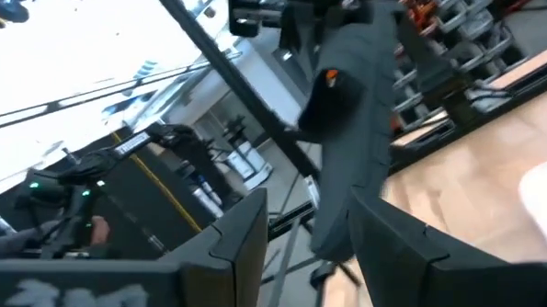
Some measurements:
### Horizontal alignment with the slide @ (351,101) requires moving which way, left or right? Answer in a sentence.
Relative to the end effector, the slide @ (351,101) falls on the right.

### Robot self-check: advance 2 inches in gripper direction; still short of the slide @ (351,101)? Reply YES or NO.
YES

